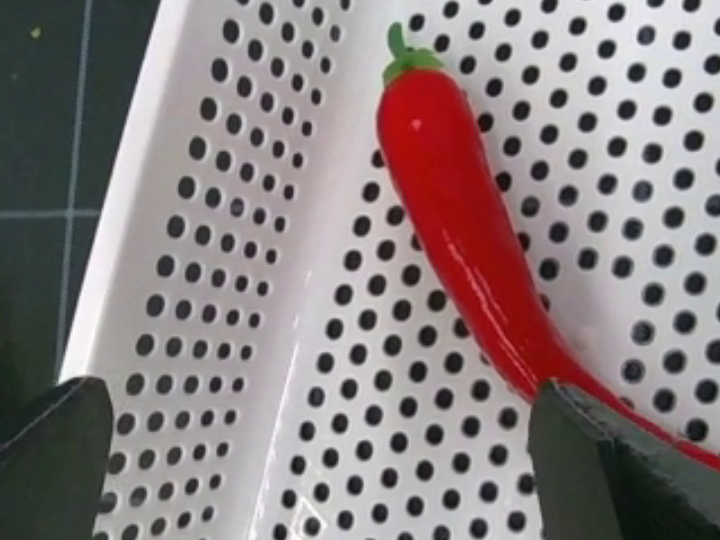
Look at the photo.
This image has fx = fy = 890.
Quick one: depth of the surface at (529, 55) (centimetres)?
Maybe 28.6 centimetres.

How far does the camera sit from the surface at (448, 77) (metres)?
0.270 metres.

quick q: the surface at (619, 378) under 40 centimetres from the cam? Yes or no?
Yes

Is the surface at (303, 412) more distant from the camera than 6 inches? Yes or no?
Yes

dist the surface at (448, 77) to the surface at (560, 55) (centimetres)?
Around 4.0 centimetres.

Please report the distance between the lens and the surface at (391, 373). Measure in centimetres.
It's about 28.9 centimetres away.

